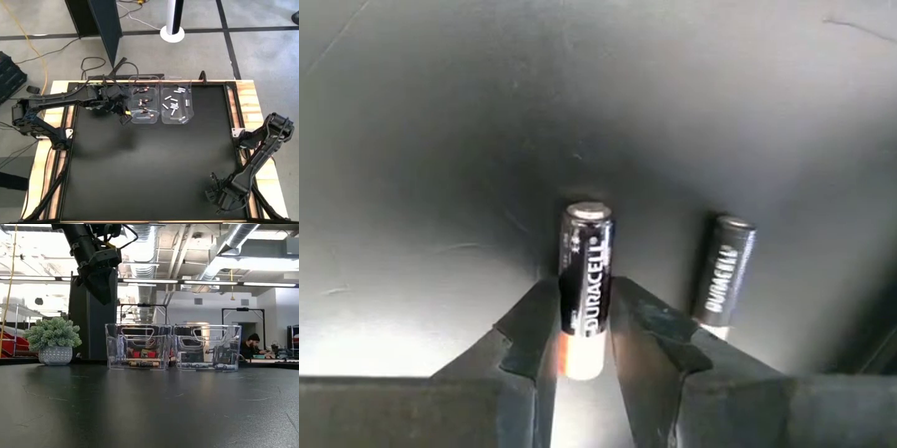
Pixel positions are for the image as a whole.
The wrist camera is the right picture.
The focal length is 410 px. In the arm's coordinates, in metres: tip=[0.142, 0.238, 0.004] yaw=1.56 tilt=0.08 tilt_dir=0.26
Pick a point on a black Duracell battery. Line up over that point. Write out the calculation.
Black Duracell battery: at (585, 285)
Going straight down, the gripper lands at: (581, 294)
Error right in the picture ≈ 0.000 m
Error up in the picture ≈ 0.008 m
Picture right, in the arm's axes = (cos(yaw), sin(yaw)) = (cos(1.56), sin(1.56)) = (0.011, 1.000)
Picture up, in the arm's axes = (-sin(yaw), cos(yaw)) = (-1.000, 0.011)
Move = error right × picture right + error up × picture up = 0.000 × (0.011, 1.000) + 0.008 × (-1.000, 0.011) = (-0.008, 0.000) m
Goal = tip + move = (0.142, 0.238) + (-0.008, 0.000) = (0.134, 0.238) m
Distance to move = √((-0.008)² + 0.000²) = 0.008 m
Lined up before the move (within 0.02 m)? 0.008 < 0.02, so yes
